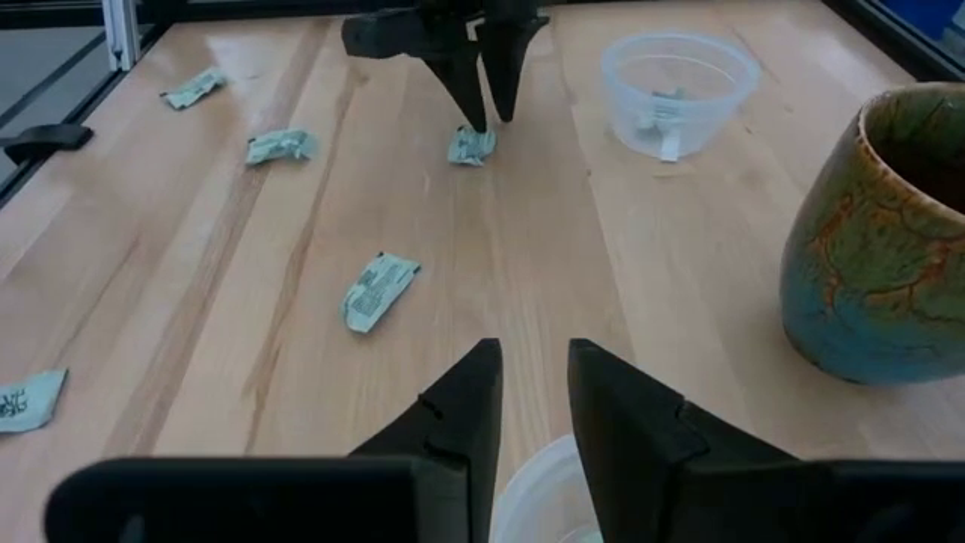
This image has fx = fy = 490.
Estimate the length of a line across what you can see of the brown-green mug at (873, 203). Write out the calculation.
True size ≈ 12.1 cm
Edge pixels: (873, 100), (873, 382)
Size in the image = 382 − 100 = 282 px
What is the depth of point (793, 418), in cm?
22.8
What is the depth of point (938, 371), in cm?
19.4
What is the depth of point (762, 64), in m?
0.44
